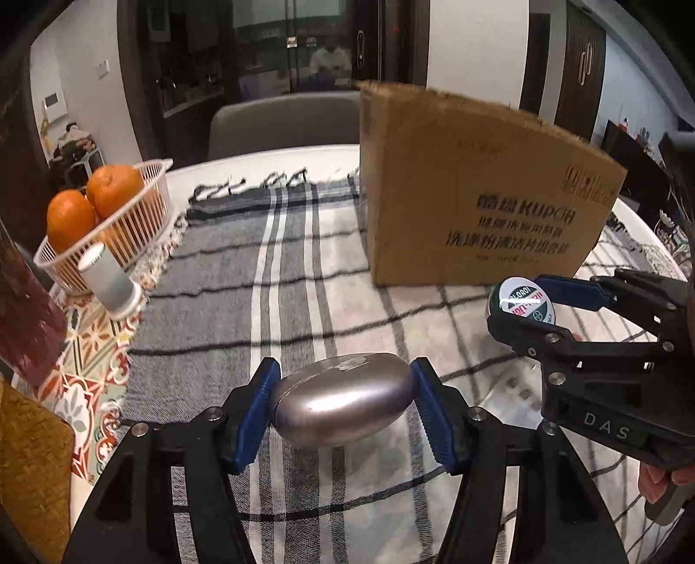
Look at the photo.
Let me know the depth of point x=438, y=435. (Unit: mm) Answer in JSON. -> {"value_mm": 75}
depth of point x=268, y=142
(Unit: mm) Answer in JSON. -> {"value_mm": 487}
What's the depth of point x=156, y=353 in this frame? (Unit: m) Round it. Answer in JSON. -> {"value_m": 0.18}
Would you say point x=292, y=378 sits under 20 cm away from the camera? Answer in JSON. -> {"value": true}
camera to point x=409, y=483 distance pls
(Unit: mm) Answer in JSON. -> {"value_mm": 125}
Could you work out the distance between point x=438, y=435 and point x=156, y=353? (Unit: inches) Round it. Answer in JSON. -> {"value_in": 8}
